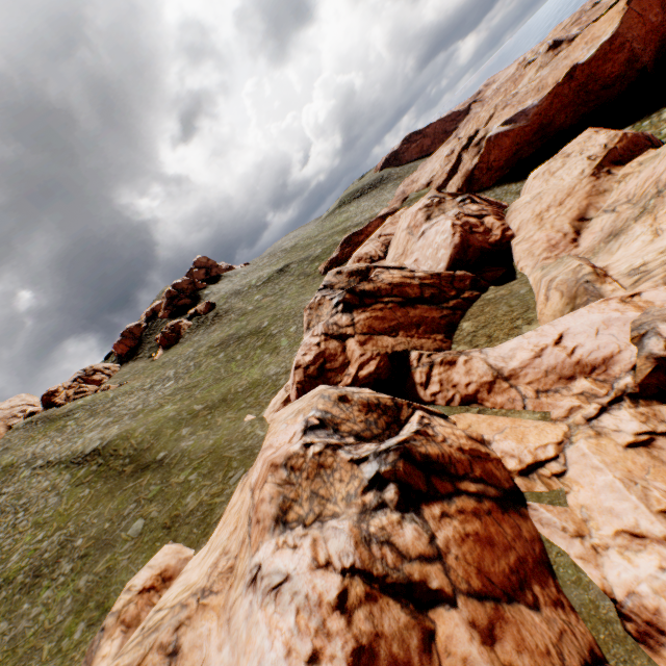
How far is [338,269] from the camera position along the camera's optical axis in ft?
99.0

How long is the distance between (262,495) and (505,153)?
158 ft

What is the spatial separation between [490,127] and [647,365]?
43335 mm

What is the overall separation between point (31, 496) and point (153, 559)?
23816 millimetres

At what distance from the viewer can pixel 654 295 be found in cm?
1433

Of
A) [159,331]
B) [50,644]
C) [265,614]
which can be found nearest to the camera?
[265,614]

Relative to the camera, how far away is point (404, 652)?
7949 mm

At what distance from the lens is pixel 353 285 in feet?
87.1

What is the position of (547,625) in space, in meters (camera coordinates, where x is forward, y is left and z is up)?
(8.93, -5.76, -7.86)

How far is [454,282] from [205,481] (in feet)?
78.0

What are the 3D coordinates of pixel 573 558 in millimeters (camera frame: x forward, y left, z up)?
(10906, -7890, -7379)

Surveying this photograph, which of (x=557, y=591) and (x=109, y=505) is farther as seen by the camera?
(x=109, y=505)

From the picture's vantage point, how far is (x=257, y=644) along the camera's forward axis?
8.55m

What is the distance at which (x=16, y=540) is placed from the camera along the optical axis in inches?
1080

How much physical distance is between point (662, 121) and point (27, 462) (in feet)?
247

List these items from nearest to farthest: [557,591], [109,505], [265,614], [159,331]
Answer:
[265,614]
[557,591]
[109,505]
[159,331]

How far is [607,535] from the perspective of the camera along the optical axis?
1055 cm

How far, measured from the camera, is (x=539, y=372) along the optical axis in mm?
16328

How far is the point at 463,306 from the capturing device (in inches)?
985

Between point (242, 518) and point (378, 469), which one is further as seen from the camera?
point (242, 518)

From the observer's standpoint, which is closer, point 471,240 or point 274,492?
point 274,492

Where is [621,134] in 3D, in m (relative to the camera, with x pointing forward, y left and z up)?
(26.69, -23.14, 15.89)

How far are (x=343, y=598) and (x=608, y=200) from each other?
30382mm
